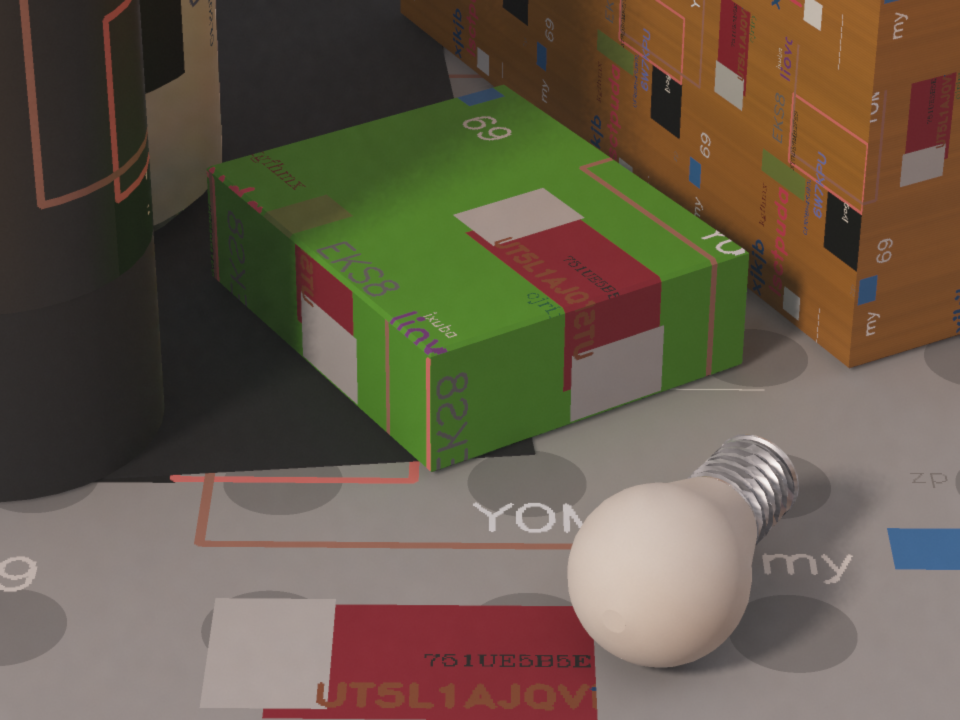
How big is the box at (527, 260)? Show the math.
Real size ≈ 8.7 cm
Edges: (275, 331), (694, 215)
Apparent size = √((694 − 275)² + (331 − 215)²) = 435 px
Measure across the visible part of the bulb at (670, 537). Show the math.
Real size ≈ 2.8 cm
Edges: (599, 505), (751, 575)
Apparent size = √((751 − 599)² + (575 − 505)²) = 167 px
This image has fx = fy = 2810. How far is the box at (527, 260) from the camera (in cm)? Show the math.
Depth = focal length × real size ÷ apparent size = 2810 × 8.7 ÷ 435 = 56.2 cm
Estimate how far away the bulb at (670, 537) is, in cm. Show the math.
Depth = focal length × real size ÷ apparent size = 2810 × 2.8 ÷ 167 = 47.1 cm
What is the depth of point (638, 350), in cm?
54.2
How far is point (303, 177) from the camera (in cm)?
57.1
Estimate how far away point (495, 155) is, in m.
0.580
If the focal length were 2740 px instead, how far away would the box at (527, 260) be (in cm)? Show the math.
Depth = focal length × real size ÷ apparent size = 2740 × 8.7 ÷ 435 = 54.8 cm
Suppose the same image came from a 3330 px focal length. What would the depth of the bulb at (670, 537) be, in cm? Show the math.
Depth = focal length × real size ÷ apparent size = 3330 × 2.8 ÷ 167 = 55.8 cm
